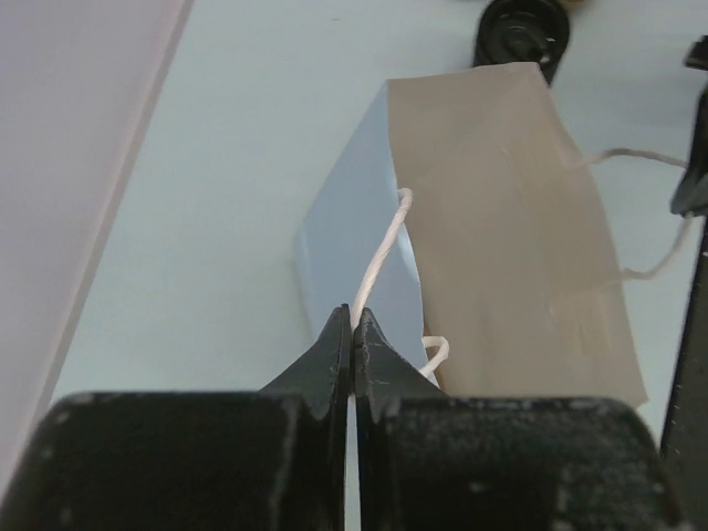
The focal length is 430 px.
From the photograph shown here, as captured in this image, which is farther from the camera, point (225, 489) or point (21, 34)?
point (21, 34)

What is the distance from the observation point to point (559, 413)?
0.110ft

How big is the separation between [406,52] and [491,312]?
41.2 cm

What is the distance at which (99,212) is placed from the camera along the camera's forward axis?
2.003ft

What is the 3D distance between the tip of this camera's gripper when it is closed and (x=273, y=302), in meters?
0.385

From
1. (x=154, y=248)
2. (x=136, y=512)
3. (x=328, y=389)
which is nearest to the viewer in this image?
(x=136, y=512)

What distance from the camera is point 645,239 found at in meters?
0.435

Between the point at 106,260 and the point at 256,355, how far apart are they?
264 millimetres

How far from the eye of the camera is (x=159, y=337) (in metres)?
0.548

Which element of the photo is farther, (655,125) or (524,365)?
(655,125)

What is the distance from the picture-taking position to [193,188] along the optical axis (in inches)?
22.90

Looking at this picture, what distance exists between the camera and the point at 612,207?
0.449 metres

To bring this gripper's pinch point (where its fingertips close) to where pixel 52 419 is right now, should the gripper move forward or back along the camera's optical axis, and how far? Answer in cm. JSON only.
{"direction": "back", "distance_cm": 11.5}

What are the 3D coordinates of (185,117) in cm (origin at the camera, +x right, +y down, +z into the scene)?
(-24.1, -20.9, 61.0)

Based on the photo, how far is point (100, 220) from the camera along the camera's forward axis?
613mm

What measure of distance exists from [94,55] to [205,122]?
155 mm

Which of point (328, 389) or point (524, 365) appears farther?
point (524, 365)

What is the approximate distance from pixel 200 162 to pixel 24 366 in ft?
1.160

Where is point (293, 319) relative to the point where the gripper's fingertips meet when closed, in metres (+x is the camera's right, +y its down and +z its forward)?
(-0.071, 0.045, 0.361)

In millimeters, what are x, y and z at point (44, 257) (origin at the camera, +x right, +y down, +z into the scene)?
(-400, -10, 552)

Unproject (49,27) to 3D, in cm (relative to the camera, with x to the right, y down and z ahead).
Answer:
(-35.4, -27.6, 49.7)

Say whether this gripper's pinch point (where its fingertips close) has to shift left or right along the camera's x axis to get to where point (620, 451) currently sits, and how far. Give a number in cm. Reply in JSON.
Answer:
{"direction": "right", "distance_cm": 2.2}

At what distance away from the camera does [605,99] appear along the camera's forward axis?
0.472 m

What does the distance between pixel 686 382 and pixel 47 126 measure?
75.0 centimetres

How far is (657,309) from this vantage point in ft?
1.379

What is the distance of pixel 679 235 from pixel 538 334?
27.9cm

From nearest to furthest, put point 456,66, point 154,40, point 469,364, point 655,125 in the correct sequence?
1. point 469,364
2. point 655,125
3. point 456,66
4. point 154,40
